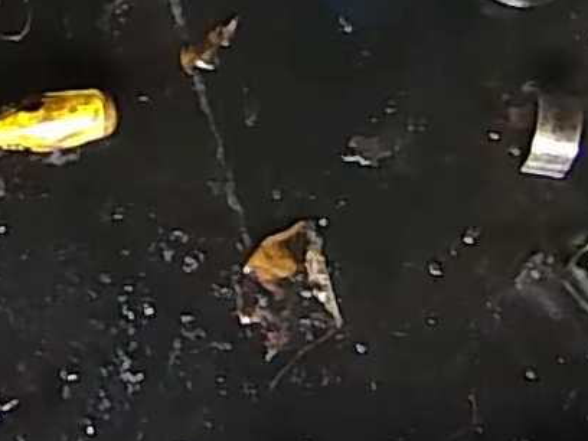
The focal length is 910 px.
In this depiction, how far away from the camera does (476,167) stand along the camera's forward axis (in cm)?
55.1

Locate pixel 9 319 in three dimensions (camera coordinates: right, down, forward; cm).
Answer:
(-16.2, 5.6, 51.5)

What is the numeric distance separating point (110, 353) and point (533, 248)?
9.94 inches

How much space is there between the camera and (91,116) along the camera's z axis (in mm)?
518

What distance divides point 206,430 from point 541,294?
208 mm

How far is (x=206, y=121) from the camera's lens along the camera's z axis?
543 mm

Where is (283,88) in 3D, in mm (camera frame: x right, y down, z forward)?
(-7, -80, 550)

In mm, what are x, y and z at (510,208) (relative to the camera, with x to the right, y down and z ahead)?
(128, -7, 548)

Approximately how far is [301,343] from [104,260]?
0.404ft

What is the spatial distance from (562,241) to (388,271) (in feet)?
0.344

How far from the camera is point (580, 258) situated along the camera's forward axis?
54.7 centimetres

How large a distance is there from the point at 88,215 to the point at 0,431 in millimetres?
129

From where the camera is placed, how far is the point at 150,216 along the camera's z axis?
530 mm

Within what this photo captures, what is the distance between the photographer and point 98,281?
52.1 cm

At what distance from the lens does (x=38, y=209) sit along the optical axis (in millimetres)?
525

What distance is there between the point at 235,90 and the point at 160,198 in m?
0.079

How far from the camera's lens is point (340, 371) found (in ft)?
1.730

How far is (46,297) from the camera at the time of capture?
518 millimetres
